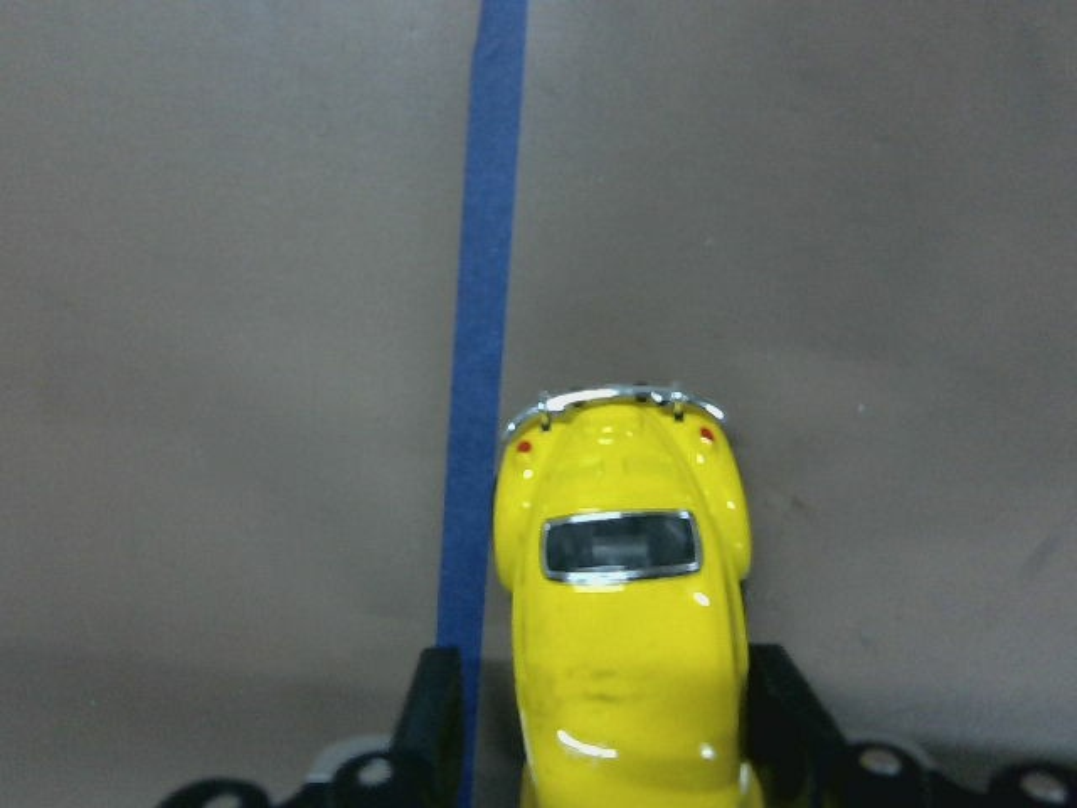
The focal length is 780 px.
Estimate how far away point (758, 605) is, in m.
0.164
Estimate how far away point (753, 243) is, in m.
0.152
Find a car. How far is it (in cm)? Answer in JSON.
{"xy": [623, 534], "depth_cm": 13.4}
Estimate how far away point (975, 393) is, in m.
0.153
